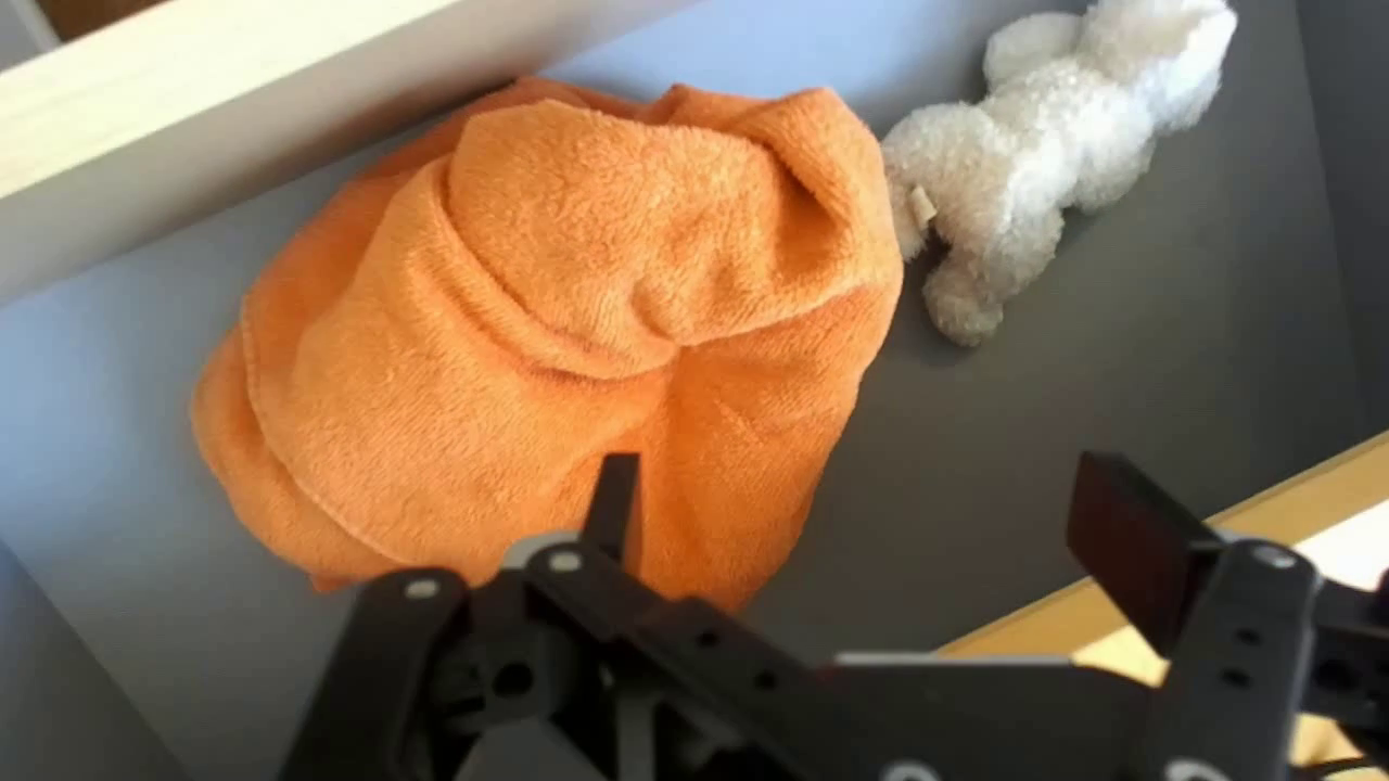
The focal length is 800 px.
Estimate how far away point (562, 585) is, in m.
0.109
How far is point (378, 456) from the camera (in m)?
0.261
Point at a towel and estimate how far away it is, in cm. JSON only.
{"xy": [595, 283], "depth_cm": 23.3}
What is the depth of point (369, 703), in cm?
8.7
